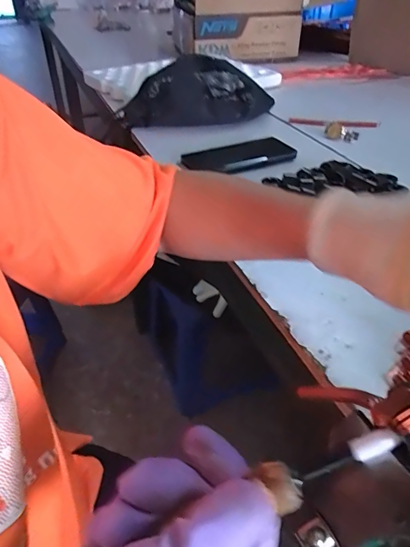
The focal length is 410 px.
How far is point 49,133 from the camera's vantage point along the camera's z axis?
249 millimetres

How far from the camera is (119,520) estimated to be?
0.183 metres

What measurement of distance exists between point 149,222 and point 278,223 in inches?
4.58

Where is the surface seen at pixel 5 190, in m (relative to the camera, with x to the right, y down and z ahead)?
(-0.117, -0.049, 0.239)

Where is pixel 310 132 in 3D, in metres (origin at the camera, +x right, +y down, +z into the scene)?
(0.186, -0.249, 0.721)

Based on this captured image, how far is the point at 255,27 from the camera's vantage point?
1.163 m

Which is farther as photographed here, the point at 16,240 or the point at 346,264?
the point at 16,240

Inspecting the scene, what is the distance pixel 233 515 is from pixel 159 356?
1138 millimetres

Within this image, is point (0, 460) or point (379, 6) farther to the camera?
point (379, 6)

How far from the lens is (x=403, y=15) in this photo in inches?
39.54

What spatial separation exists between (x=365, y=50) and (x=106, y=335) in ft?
3.784

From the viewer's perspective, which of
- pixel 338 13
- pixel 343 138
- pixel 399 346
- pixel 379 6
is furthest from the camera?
pixel 338 13

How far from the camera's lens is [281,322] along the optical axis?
35.5cm

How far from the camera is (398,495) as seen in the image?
0.166 metres

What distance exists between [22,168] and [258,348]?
65.5cm

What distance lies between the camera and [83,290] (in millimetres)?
351

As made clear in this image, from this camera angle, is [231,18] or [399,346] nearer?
[399,346]

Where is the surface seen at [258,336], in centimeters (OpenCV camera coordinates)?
(10.5, 12.3, 79.7)

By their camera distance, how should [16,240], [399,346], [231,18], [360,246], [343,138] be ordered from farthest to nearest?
1. [231,18]
2. [343,138]
3. [399,346]
4. [16,240]
5. [360,246]

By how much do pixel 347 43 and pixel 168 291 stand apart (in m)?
0.977

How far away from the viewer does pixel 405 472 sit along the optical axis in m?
0.168

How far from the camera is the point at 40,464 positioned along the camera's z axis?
0.266 m

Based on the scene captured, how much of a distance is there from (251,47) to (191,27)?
185mm
